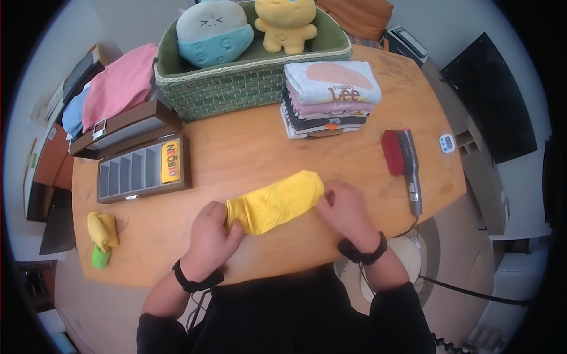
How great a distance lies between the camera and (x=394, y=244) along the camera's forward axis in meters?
1.089

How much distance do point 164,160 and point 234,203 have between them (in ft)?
0.619

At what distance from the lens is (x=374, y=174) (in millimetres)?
425

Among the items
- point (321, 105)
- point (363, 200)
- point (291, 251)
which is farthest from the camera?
point (291, 251)

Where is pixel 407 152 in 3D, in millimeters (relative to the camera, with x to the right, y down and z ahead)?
(318, -75, 374)

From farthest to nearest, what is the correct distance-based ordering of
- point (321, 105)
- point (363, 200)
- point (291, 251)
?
point (291, 251)
point (363, 200)
point (321, 105)

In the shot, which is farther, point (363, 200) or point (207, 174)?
point (207, 174)

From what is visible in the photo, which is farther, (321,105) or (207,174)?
(207,174)

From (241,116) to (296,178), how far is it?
0.658ft

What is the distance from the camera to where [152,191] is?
32.9 cm

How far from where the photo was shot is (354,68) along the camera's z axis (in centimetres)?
29.2

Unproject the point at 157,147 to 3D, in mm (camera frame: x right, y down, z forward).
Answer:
(-288, -80, 342)

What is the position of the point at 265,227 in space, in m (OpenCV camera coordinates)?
(-0.034, 0.095, 0.366)

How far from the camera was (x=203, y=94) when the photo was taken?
0.313m

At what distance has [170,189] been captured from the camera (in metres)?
0.333

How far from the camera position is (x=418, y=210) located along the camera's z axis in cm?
40.3

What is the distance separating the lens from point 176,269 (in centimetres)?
26.6

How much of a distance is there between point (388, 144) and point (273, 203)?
13.21 inches

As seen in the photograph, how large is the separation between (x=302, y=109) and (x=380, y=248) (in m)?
0.300

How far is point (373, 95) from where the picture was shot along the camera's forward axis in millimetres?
289

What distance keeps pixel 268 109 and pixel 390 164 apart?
351 mm

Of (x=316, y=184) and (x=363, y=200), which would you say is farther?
(x=316, y=184)

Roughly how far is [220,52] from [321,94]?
32.4 centimetres
